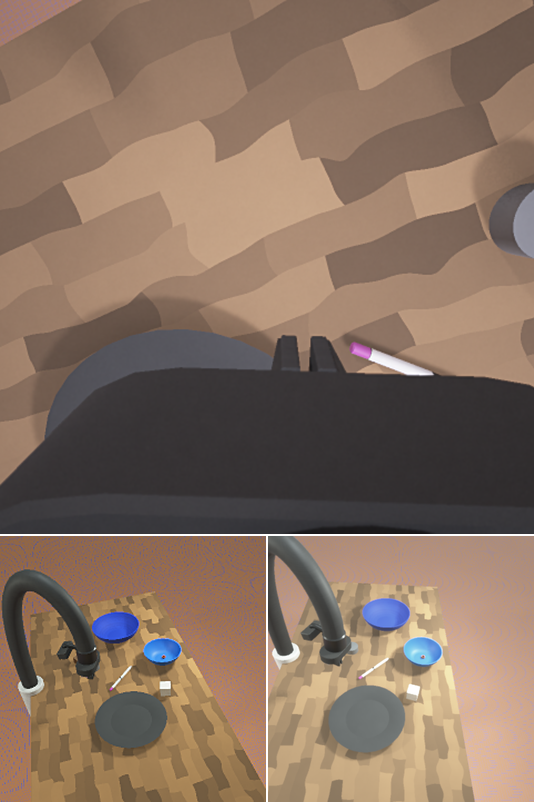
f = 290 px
[INFO] lens-to-surface at (x=5, y=9) distance: 1024 mm.
[INFO] the surface at (x=336, y=113) to the surface at (x=365, y=339) dist: 159 mm.
[INFO] the surface at (x=388, y=173) camera range: 189 mm.
[INFO] the surface at (x=458, y=158) observed depth: 184 mm.
[INFO] Distance (the surface at (x=458, y=158), the surface at (x=374, y=313)): 117 mm.
[INFO] the surface at (x=49, y=163) distance to camera: 206 mm.
